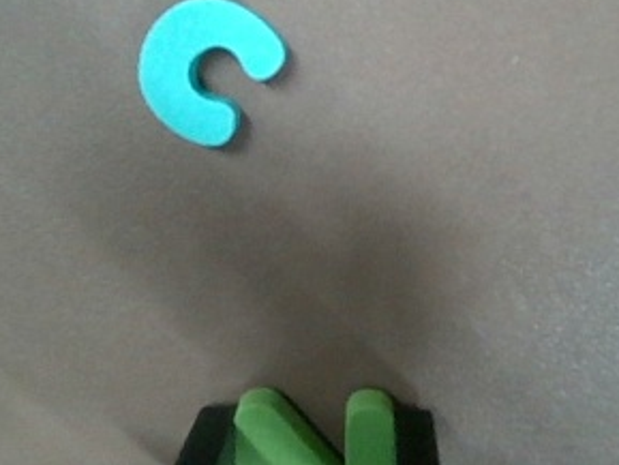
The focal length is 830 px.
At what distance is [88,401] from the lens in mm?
164

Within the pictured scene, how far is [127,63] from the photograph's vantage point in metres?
0.15

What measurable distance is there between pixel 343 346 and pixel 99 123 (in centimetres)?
6.1

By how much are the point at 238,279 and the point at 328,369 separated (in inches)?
0.95

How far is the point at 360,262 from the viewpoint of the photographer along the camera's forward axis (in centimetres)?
15.4

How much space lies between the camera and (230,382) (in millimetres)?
162

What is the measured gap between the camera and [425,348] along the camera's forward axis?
158 mm

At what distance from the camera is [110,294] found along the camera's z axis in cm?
15.9

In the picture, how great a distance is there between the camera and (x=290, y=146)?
150 millimetres

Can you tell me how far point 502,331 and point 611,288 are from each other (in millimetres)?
22

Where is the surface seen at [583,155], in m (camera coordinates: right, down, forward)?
(0.050, -0.014, 0.147)

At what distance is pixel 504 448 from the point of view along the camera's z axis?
16.2cm

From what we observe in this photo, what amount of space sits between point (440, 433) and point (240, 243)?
0.05m

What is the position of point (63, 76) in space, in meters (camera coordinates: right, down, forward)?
(-0.044, -0.028, 0.150)

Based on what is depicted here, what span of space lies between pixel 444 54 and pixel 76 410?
9.7cm

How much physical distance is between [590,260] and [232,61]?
0.07m

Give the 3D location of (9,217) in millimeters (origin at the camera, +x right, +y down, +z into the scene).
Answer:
(-55, -3, 157)

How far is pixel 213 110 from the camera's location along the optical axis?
14.2 centimetres
